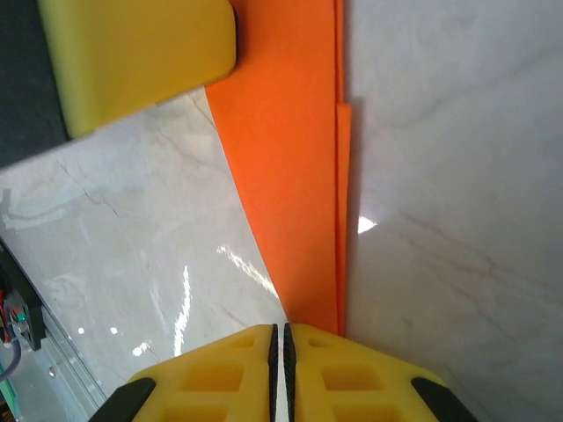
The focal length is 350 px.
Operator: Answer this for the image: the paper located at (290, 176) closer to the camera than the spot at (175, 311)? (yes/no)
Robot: Yes.
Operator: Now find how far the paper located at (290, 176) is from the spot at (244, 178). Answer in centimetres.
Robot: 1.5 centimetres.
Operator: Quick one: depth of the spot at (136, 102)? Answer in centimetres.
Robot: 6.2 centimetres.
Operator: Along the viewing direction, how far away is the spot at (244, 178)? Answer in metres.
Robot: 0.088 metres.
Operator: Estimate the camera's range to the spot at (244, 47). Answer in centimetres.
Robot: 7.7 centimetres.
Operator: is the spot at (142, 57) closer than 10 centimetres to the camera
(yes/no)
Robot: Yes.
